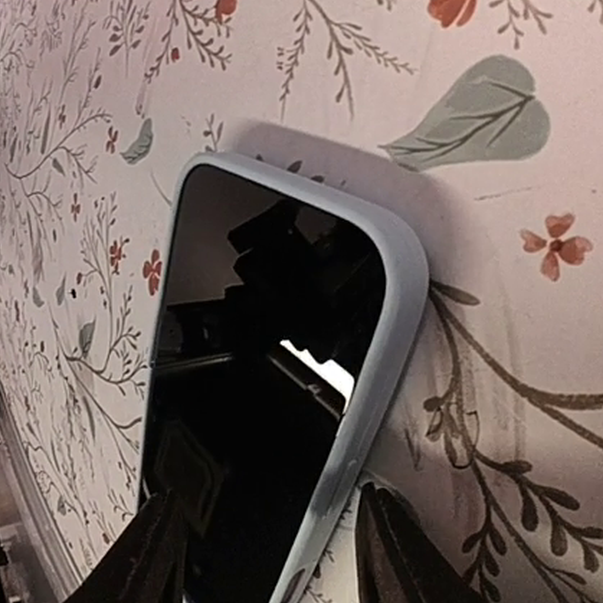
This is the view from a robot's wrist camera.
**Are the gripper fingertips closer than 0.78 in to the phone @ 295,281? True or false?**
False

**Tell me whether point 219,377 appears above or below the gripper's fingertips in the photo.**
Above

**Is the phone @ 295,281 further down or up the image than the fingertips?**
Up

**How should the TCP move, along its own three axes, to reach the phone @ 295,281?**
0.2 in right, then 1.6 in up, then 1.0 in forward

